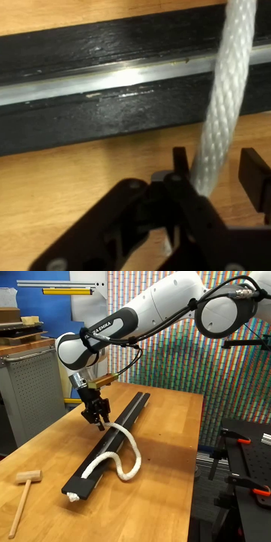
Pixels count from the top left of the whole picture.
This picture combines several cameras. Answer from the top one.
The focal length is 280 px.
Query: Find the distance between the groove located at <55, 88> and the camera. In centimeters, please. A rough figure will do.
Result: The distance between the lens and the groove located at <55, 88> is 16 cm.
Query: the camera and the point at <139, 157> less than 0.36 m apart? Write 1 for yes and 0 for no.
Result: 1
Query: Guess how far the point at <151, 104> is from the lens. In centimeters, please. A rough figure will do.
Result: Seen from the camera, the point at <151, 104> lies at a depth of 16 cm.
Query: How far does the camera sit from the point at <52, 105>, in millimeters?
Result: Along the camera's viewing axis, the point at <52, 105> is 160 mm out.
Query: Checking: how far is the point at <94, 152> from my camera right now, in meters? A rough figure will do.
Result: In camera coordinates, the point at <94, 152> has a depth of 0.21 m.
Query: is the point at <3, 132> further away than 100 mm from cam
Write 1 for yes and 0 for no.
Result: 1
